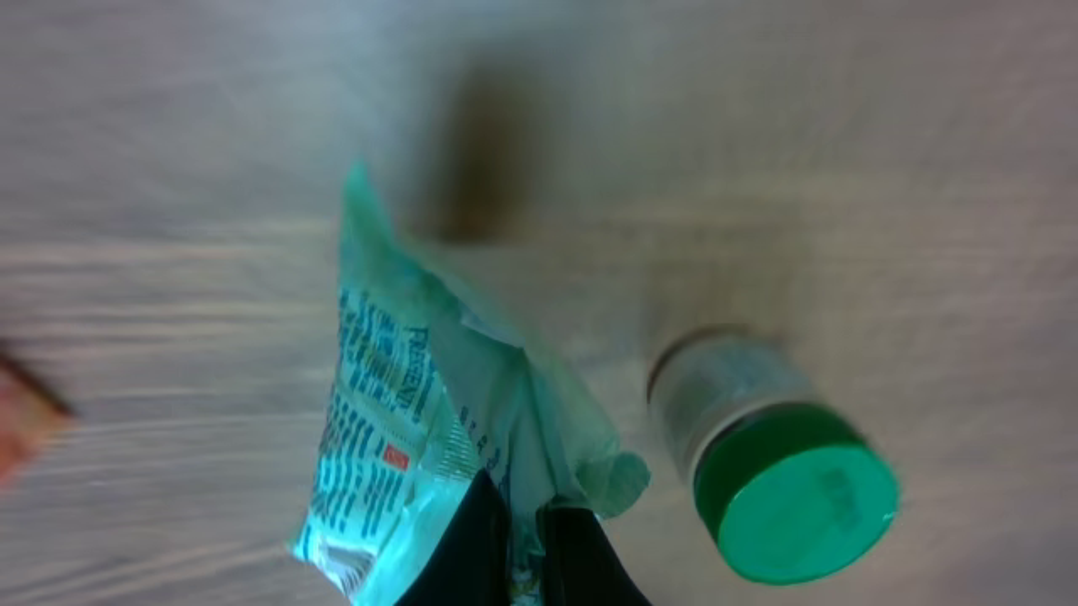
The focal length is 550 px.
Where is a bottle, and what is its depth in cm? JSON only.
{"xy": [787, 477], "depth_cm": 17.5}
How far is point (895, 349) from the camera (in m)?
0.263
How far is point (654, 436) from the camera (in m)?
0.271
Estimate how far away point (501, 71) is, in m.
0.193
